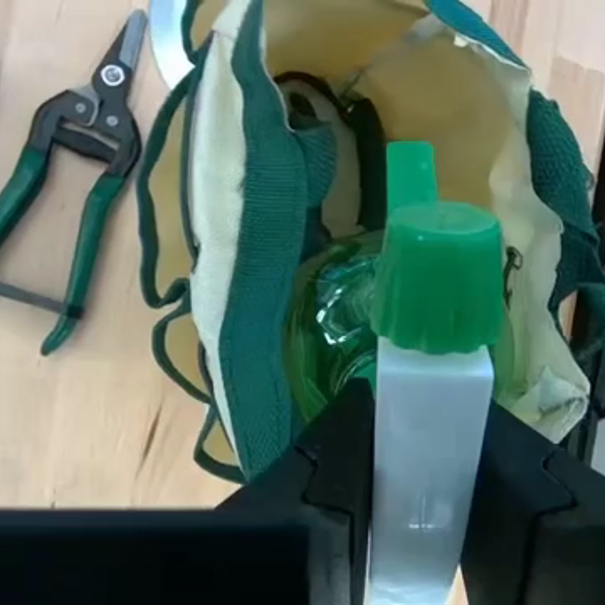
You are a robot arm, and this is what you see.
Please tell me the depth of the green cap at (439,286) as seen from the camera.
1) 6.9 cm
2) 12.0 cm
1)
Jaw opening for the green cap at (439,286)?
1.6 cm.
